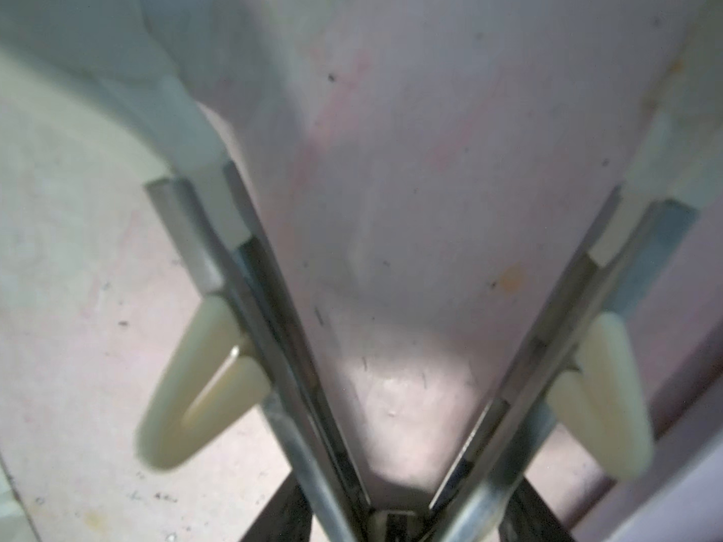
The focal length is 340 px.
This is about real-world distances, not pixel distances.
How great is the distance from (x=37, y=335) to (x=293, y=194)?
8.0 centimetres

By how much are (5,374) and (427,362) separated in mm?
117

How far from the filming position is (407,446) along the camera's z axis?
100 millimetres

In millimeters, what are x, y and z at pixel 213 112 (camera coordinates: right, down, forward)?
(-29, -30, 74)

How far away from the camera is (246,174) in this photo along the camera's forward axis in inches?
3.04

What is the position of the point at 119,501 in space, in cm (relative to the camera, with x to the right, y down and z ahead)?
(-8.0, 7.2, 12.1)

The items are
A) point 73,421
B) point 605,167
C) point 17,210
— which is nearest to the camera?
point 605,167

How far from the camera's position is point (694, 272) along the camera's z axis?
0.07 m

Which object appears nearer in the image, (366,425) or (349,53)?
(349,53)

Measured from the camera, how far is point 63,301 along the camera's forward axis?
3.73 inches

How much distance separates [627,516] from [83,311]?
159mm

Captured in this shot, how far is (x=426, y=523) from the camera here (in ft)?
0.34

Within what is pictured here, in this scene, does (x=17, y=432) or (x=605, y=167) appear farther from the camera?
(x=17, y=432)

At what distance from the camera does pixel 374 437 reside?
0.327 ft

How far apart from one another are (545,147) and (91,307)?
114 mm

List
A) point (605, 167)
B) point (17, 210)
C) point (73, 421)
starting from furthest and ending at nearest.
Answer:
1. point (73, 421)
2. point (17, 210)
3. point (605, 167)

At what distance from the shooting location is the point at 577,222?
0.234ft

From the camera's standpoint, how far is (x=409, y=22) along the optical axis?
0.06m

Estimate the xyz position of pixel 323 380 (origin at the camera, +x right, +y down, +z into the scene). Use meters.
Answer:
(-0.010, 0.028, 0.094)

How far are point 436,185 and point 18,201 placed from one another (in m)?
0.09

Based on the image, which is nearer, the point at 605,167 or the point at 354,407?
the point at 605,167

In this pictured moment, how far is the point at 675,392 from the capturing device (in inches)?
3.22
